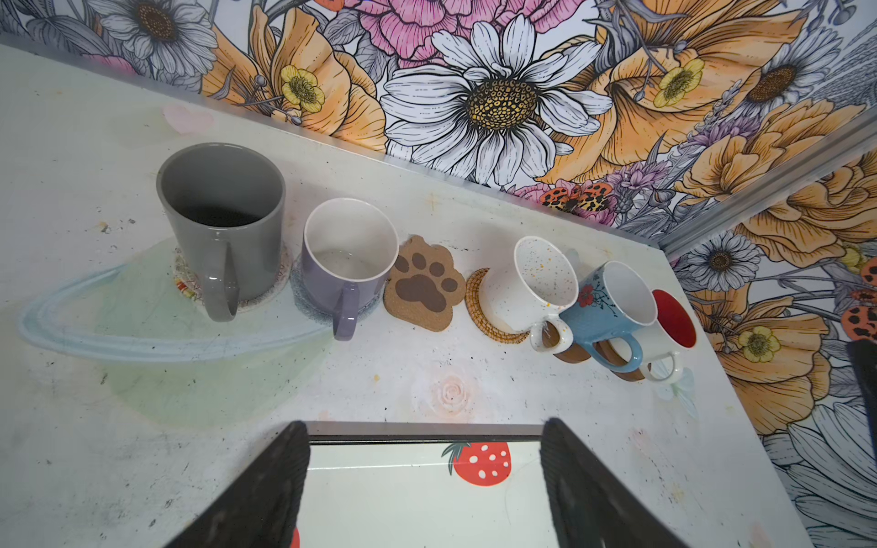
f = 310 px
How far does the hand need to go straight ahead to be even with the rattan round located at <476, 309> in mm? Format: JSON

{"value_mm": 280}

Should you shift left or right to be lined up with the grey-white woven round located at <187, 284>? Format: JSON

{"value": "left"}

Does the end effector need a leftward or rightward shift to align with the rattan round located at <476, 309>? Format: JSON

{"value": "right"}

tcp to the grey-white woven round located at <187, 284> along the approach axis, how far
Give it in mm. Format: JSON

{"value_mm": 192}

